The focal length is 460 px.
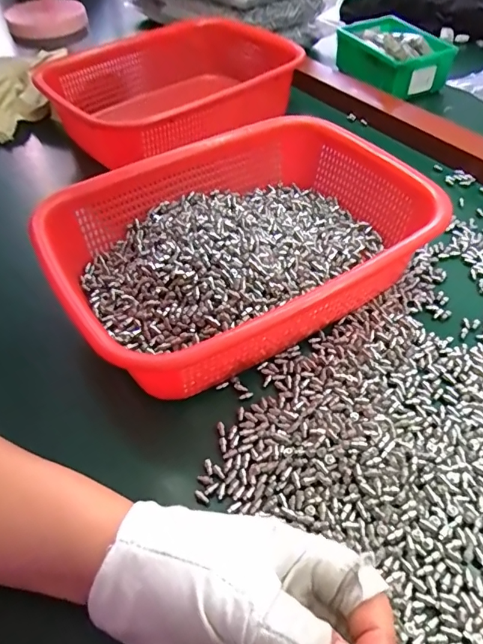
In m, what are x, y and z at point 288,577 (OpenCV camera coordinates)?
(0.020, 0.106, 0.192)

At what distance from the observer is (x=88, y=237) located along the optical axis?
0.39m

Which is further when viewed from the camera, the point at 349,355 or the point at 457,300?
the point at 457,300

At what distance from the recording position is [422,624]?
0.762 ft

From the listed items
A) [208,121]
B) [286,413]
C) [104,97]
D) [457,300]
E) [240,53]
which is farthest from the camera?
[240,53]

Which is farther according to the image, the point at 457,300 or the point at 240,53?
the point at 240,53

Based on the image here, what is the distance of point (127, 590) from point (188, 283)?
20.4 centimetres

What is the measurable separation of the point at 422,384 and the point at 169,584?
0.22 metres

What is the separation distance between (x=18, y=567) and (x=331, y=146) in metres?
0.40

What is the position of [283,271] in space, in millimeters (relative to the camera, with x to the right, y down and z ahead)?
(32, -39, 358)

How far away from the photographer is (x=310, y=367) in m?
0.34

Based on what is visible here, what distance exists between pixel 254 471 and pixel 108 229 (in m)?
0.24

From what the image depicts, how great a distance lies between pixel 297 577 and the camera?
7.60 inches

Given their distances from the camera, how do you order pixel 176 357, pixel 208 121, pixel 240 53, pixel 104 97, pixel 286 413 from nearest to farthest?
pixel 176 357
pixel 286 413
pixel 208 121
pixel 104 97
pixel 240 53

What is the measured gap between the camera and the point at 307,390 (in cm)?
32.3

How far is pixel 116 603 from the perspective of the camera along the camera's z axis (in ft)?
0.60

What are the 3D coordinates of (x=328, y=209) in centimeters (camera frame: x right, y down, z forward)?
(8.3, -10.7, 44.0)

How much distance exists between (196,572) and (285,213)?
1.075 feet

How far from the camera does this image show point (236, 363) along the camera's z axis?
0.31 metres

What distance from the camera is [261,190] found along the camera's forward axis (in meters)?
0.46

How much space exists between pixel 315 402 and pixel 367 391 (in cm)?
3.6

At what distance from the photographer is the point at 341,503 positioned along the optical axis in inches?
10.58

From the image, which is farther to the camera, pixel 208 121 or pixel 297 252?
pixel 208 121
